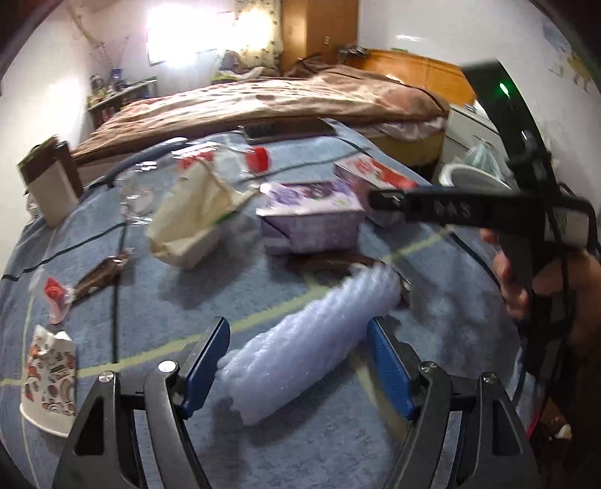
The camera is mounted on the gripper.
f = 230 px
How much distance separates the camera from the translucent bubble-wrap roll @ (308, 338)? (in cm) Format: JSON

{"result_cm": 10}

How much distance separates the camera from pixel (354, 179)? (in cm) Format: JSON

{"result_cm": 20}

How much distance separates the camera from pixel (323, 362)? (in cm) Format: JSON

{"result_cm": 11}

